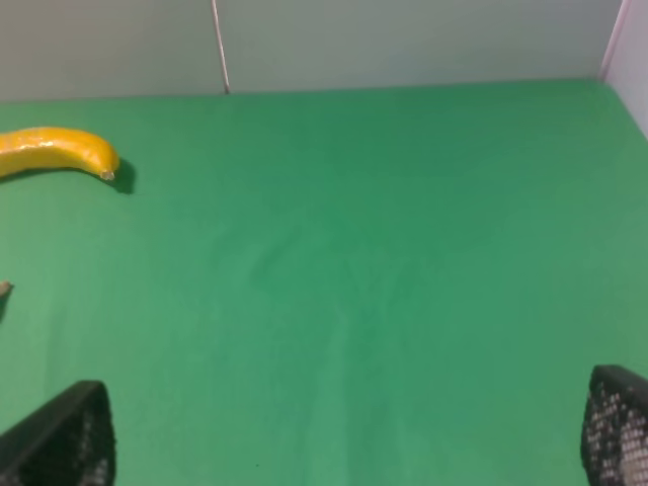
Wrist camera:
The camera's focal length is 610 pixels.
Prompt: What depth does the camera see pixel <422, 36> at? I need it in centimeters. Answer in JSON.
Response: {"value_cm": 61.5}

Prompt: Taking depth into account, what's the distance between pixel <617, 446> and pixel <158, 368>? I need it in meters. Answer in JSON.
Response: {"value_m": 0.361}

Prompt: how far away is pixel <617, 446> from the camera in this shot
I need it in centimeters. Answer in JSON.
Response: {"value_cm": 10.5}

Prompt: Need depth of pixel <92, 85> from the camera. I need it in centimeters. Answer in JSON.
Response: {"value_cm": 64.4}

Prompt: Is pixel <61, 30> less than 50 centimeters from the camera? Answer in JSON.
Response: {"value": false}

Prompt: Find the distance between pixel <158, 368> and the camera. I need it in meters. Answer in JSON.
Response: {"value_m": 0.422}

